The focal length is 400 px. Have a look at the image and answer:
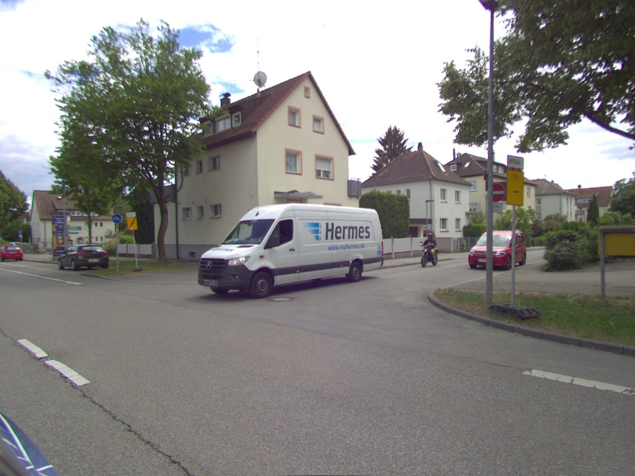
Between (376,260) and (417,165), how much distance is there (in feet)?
89.1

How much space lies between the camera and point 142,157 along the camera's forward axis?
58.8ft

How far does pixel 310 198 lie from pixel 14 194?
169ft

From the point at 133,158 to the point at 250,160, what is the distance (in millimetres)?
5874

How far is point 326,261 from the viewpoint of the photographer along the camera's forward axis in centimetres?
1244

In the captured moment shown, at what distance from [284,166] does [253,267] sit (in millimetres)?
13332

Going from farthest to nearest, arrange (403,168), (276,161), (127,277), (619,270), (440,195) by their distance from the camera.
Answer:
1. (403,168)
2. (440,195)
3. (276,161)
4. (127,277)
5. (619,270)

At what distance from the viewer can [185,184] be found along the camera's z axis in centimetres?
2678

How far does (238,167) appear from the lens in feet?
73.7

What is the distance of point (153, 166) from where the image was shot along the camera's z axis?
19.5m

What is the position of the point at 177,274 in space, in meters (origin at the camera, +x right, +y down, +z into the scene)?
(-6.36, 1.62, 18.22)

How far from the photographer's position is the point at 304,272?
11666 millimetres

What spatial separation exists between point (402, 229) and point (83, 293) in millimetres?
22308

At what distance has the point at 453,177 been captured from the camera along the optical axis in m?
40.3

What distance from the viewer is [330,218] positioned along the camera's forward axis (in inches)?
505

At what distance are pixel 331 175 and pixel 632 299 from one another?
19463mm

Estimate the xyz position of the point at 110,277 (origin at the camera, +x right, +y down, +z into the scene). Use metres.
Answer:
(-9.25, 1.70, 17.93)

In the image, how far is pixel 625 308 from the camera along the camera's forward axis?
7168 millimetres

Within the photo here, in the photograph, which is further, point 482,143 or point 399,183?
point 399,183

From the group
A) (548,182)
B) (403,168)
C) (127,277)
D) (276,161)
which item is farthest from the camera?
(548,182)

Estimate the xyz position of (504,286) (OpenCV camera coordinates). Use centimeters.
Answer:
(539, 135, 1131)

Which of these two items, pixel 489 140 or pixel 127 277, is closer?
pixel 489 140

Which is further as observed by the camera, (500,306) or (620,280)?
(620,280)
